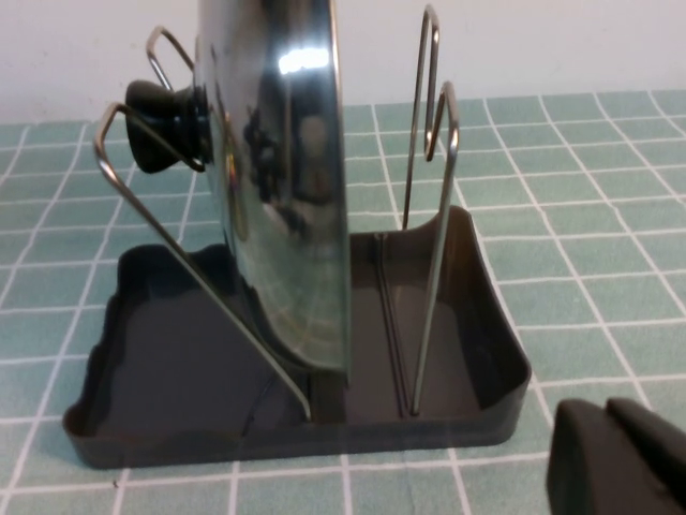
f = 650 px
Say which is nearer to the lens: the lid at (281, 182) or the spot at pixel (534, 233).
(a) the lid at (281, 182)
(b) the spot at pixel (534, 233)
Answer: (a) the lid at (281, 182)
At what distance from the camera does the dark grey tray at (162, 323) appear?
(a) 67 centimeters
(b) 38 centimeters
Answer: (b) 38 centimeters
Is the spot at pixel (334, 324) nearer the camera than the spot at pixel (521, 160), or is it the reverse?
(a) the spot at pixel (521, 160)
(b) the spot at pixel (334, 324)
Answer: (b) the spot at pixel (334, 324)
